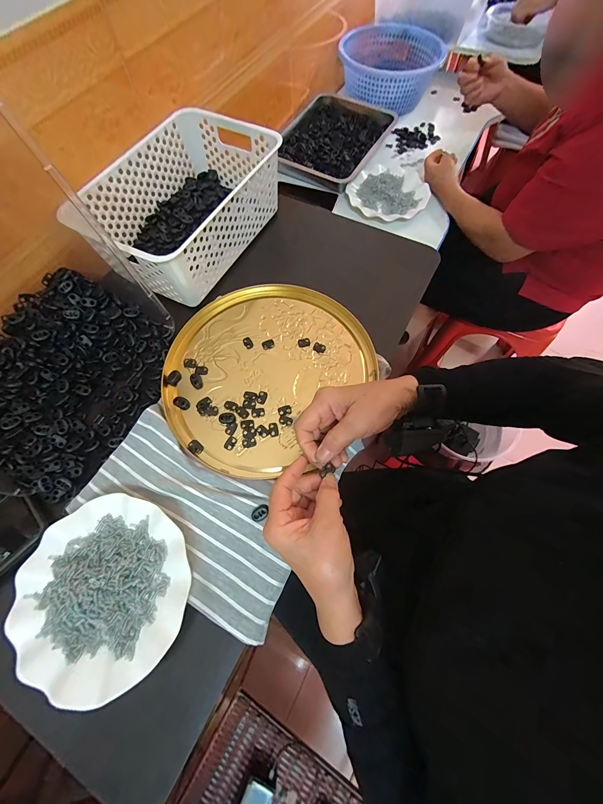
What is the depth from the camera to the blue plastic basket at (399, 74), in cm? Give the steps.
Opposite edges: (338, 55), (447, 55)
True size across the line of sight: about 30.1 cm
Size in the image = 447 - 338 = 109 px
Focal length: about 300 px
Distance = focal length * true size / size in the image = 300 * 30.1 / 109 = 82.8 cm
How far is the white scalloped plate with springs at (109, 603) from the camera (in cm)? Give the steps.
Opposite edges: (98, 496), (96, 709)
True size across the line of sight: about 23.1 cm
Size in the image = sqrt((98 - 96)^2 + (709 - 496)^2) = 213 px
Distance = focal length * true size / size in the image = 300 * 23.1 / 213 = 32.5 cm
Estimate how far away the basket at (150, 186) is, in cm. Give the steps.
Opposite edges: (242, 121), (116, 271)
True size across the line of sight: about 31.9 cm
Size in the image = sqrt((242 - 116)^2 + (271 - 121)^2) = 196 px
Distance = focal length * true size / size in the image = 300 * 31.9 / 196 = 48.8 cm
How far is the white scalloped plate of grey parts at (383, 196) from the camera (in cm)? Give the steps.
Opposite edges: (346, 187), (429, 199)
True size across the line of sight: about 19.7 cm
Size in the image = sqrt((429 - 346)^2 + (199 - 187)^2) = 84 px
Distance = focal length * true size / size in the image = 300 * 19.7 / 84 = 70.4 cm
